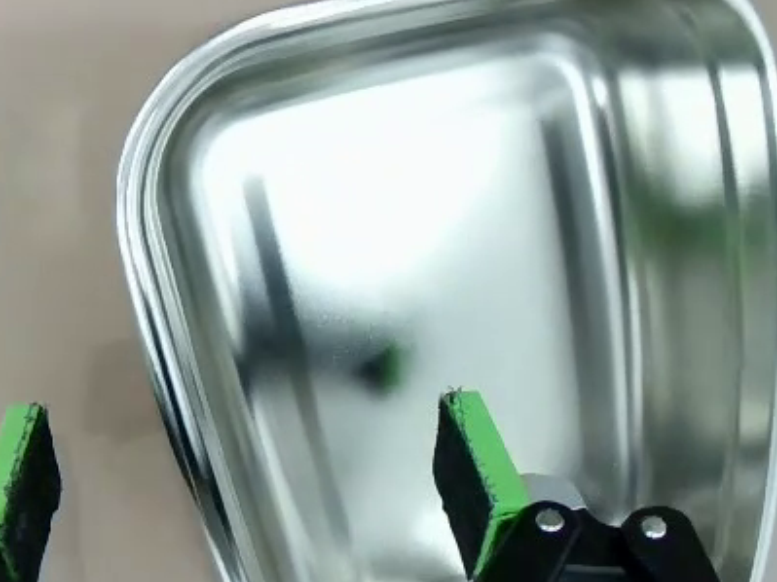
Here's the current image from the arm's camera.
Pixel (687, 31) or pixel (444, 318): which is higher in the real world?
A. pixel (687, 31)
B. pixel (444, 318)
A
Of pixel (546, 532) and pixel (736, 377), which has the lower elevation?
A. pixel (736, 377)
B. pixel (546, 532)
A
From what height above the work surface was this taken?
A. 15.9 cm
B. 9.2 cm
A
